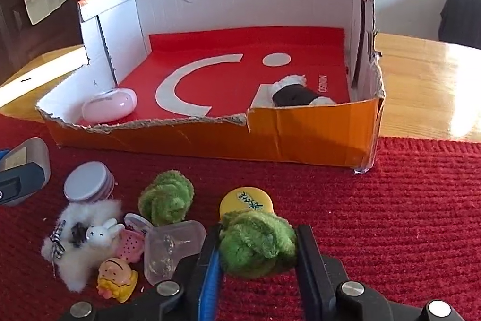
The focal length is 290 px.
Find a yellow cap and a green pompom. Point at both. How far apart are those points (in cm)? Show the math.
Yellow cap: at (242, 199), depth ≈ 15.9 cm
Green pompom: at (166, 199), depth ≈ 14.7 cm
Difference in the image plane ≈ 3.9 cm
Depth difference = 15.9 − 14.7 = 1.2 cm
Distance = √(difference in the image plane² + depth difference²) = √(3.9² + 1.2²) = 4.1 cm
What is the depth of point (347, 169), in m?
0.19
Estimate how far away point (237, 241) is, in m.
0.10
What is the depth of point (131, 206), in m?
0.18
